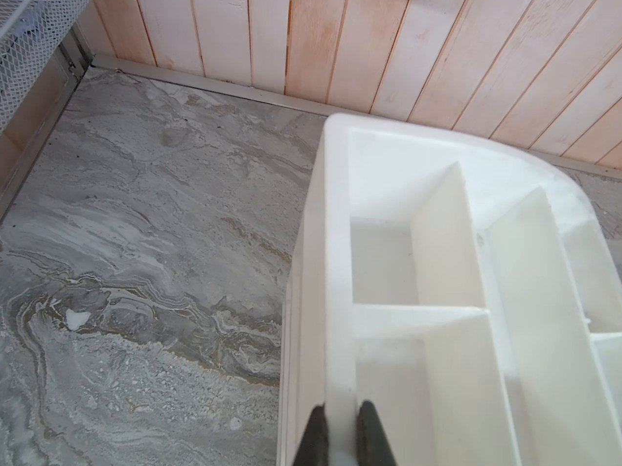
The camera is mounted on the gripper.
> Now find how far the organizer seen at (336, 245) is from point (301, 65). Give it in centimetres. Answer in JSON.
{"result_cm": 42.4}
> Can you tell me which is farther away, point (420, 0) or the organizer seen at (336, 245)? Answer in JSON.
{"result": "point (420, 0)"}
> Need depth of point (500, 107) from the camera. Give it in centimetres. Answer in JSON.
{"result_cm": 47.2}
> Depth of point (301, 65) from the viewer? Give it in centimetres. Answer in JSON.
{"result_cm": 46.8}
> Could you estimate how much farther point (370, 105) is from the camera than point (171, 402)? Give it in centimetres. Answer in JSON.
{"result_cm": 18.8}
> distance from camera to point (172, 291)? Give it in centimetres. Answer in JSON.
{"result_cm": 35.7}
